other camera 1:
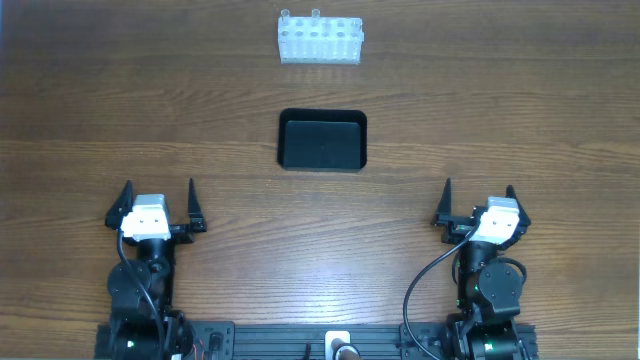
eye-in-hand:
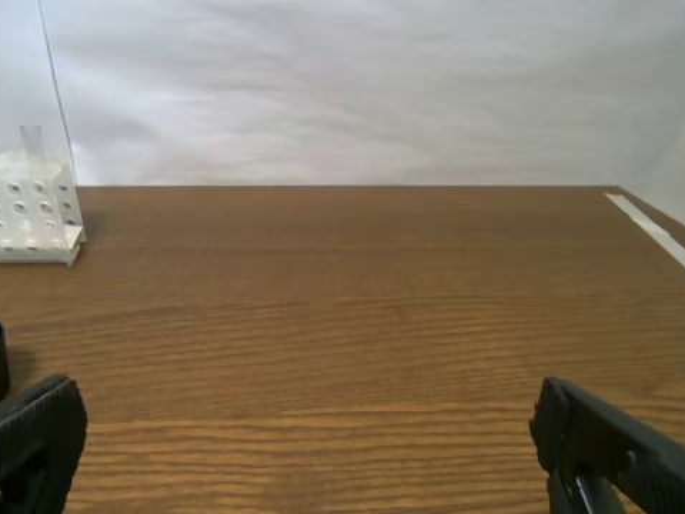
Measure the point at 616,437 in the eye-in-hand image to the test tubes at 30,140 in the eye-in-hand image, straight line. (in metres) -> Close to 0.500 meters.
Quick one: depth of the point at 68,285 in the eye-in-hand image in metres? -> I'd estimate 0.403 meters.
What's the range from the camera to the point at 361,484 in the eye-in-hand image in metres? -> It's about 0.272 meters away.
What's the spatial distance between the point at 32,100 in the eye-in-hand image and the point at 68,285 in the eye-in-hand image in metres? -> It comes to 0.261 meters.
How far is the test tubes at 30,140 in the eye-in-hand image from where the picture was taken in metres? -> 0.419 meters.
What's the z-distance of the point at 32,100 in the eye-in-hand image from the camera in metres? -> Approximately 0.515 meters.
